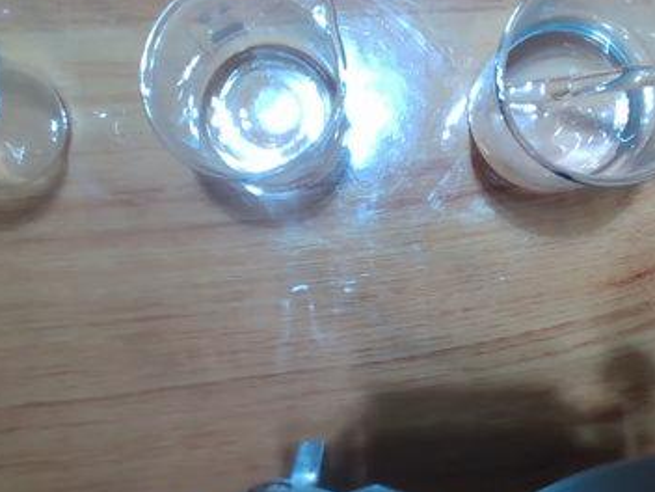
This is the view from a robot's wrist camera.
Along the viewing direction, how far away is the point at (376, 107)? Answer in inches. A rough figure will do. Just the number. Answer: 17
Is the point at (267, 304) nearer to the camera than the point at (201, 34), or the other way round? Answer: point at (201, 34)
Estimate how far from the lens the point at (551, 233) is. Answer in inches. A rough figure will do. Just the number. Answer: 17
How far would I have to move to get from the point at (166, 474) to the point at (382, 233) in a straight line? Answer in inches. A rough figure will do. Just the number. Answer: 6
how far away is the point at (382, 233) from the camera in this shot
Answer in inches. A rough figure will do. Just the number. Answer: 17
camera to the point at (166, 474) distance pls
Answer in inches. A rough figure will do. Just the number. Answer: 17
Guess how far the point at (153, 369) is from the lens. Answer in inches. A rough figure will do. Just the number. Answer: 17
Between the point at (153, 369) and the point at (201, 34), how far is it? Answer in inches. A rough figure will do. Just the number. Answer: 7
